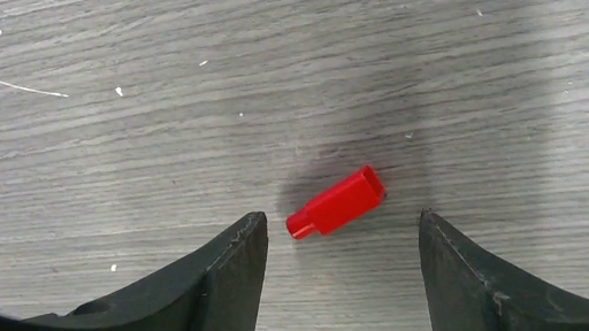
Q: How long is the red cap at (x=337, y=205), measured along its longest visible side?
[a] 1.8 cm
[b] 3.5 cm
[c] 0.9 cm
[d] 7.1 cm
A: b
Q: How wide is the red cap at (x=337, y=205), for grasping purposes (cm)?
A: 1.2 cm
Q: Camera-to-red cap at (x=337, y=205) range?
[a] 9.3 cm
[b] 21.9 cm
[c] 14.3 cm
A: c
